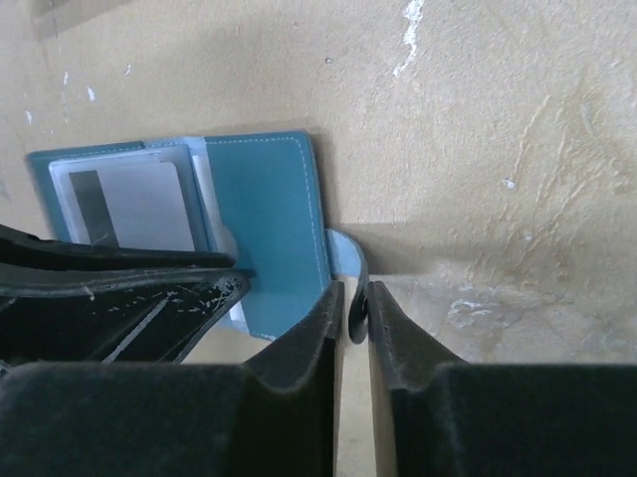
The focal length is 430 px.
What is the distance between the camera and the spot at pixel [113, 302]?
Answer: 17.2 cm
Would you say the spot at pixel [485, 422] or the spot at pixel [293, 278] is farther from the camera?
Answer: the spot at pixel [293, 278]
How far apart, point to point, are the spot at pixel [485, 422] and the spot at pixel [533, 72]?
Answer: 12.0 cm
What's nearer the camera in this picture, the spot at pixel [533, 72] or the spot at pixel [230, 238]?
Answer: the spot at pixel [533, 72]
Estimate the distance from the camera to the spot at pixel [146, 58].
Answer: 21.4 cm
